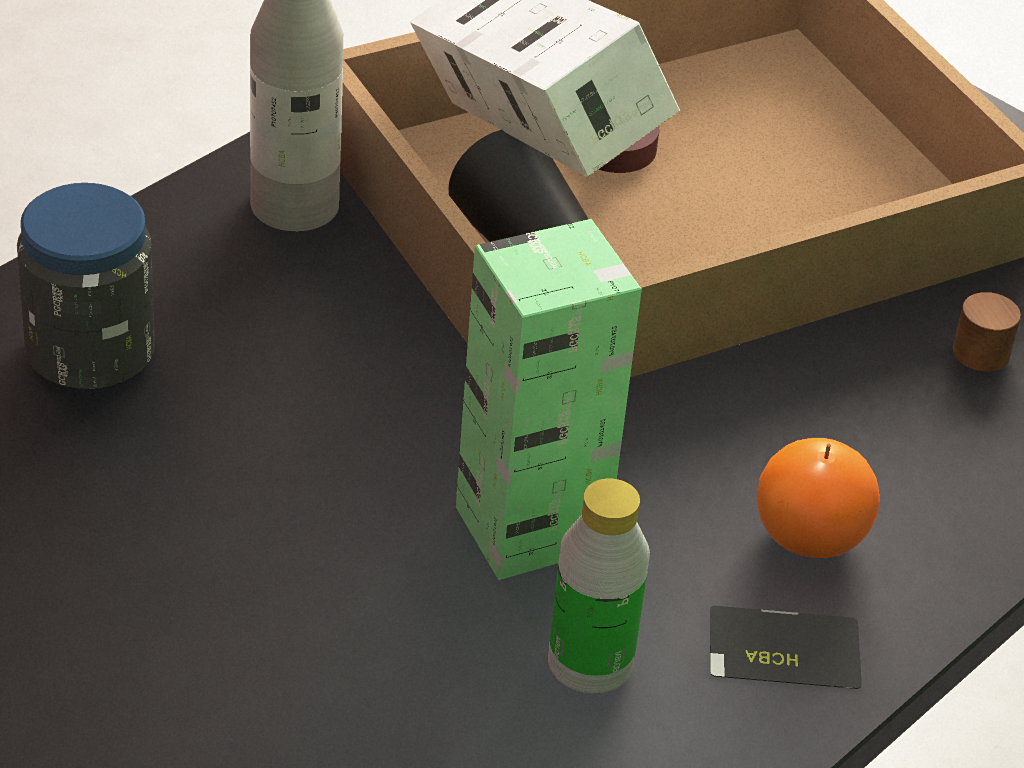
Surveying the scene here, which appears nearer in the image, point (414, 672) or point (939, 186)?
point (414, 672)

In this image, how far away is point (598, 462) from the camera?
1.464 meters

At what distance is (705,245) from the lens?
1.734m

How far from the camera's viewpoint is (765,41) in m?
1.918

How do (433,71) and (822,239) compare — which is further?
(433,71)

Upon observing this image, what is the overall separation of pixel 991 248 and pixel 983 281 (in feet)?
0.075

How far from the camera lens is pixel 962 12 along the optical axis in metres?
3.163

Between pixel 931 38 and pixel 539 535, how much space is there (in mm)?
1779

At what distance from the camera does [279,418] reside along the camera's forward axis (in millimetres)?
1585

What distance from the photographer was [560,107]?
157.1 centimetres

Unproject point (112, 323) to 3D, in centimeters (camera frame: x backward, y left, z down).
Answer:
(-155.6, 24.2, -3.7)

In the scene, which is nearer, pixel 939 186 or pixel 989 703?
pixel 939 186

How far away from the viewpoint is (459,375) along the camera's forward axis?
1.626 meters

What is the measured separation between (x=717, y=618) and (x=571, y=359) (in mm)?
193

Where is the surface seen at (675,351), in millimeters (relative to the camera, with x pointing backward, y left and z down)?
(-1640, -104, -21)

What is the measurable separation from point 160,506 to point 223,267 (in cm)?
22.4

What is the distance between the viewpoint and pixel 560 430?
143.2 centimetres
